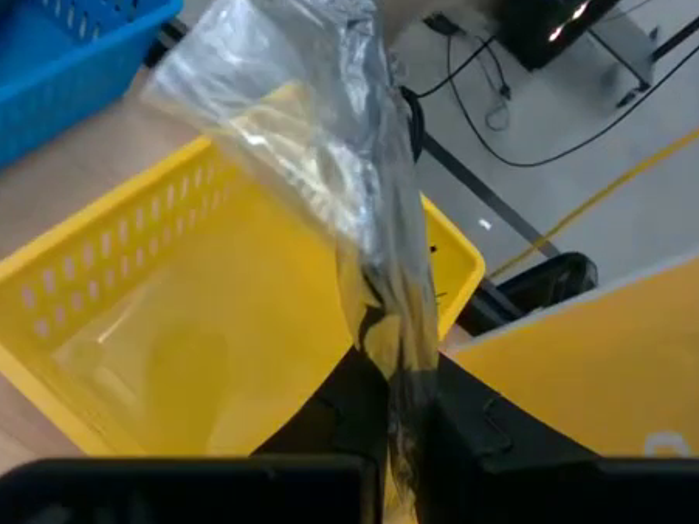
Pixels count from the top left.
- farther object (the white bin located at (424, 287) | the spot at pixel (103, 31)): Can't see any white bin
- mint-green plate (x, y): Not in frame
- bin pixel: (118, 321)
